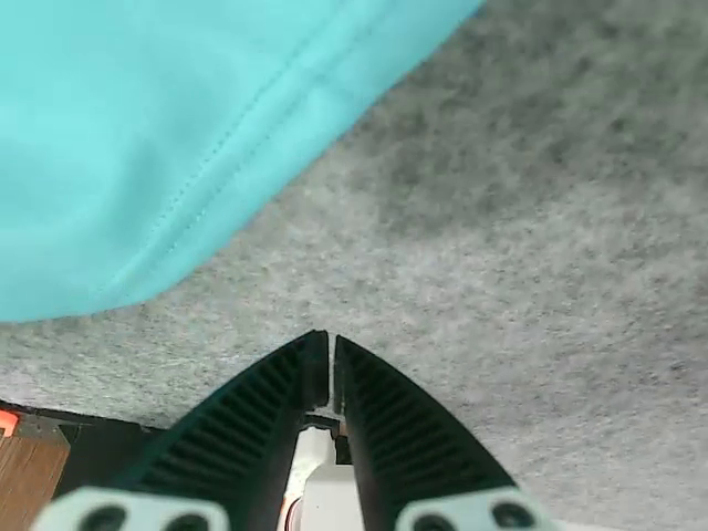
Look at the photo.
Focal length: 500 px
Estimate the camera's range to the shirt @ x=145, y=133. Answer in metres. ~0.112 m.
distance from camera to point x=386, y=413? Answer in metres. ~0.101 m.
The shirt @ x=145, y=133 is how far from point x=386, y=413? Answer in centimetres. ~8.1 cm.
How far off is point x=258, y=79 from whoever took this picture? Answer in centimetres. ~10.3 cm.
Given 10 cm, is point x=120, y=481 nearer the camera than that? Yes.
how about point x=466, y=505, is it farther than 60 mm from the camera Yes.
